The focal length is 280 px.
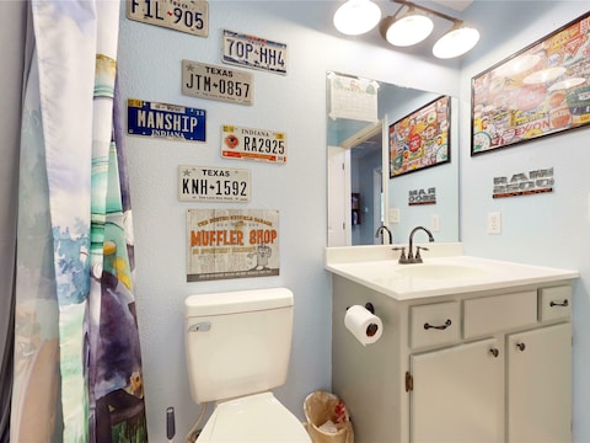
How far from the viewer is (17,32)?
700mm

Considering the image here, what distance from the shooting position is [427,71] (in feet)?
5.03

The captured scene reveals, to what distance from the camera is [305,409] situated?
1.28m

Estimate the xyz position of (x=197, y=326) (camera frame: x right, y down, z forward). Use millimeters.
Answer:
(-345, 376, 1019)

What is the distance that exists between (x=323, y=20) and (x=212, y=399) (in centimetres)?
169

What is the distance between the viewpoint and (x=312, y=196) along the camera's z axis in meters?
1.33

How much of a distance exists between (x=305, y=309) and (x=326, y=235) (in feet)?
1.20

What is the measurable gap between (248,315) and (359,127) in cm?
103

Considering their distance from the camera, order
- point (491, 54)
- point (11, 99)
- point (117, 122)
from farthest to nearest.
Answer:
point (491, 54), point (117, 122), point (11, 99)

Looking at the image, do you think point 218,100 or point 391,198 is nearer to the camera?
point 218,100

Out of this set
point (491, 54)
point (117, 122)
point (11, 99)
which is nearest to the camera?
point (11, 99)

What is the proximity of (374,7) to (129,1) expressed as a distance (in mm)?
1002

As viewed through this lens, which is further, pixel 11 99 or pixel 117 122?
pixel 117 122

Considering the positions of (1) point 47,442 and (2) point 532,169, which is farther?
(2) point 532,169

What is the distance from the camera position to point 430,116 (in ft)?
5.10

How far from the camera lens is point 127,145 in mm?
1094

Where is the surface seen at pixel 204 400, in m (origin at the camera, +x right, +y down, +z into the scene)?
(-0.32, 0.65, 1.03)

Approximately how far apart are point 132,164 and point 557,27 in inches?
72.0

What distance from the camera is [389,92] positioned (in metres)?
1.46

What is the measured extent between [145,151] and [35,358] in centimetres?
73

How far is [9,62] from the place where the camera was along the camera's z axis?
700 mm

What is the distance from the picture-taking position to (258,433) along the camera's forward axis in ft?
2.93

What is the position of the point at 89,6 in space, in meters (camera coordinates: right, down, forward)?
(-0.50, -0.53, 0.71)
